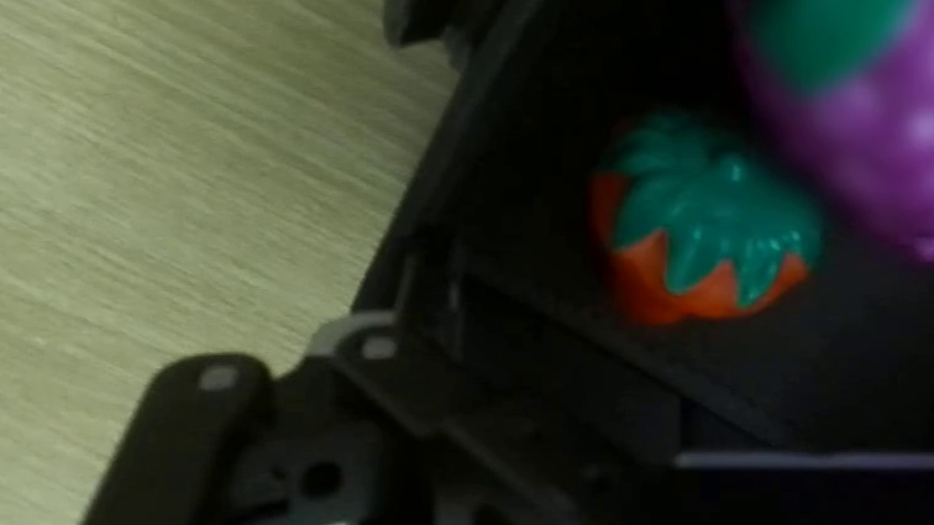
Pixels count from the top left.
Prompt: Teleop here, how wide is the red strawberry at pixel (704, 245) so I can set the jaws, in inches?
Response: 1.5in

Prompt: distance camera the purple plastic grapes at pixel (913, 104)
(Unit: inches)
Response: 5.7in

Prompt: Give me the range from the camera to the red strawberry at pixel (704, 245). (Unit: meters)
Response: 0.168m

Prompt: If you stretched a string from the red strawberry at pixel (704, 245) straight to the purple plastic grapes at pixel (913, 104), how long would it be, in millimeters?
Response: 45mm

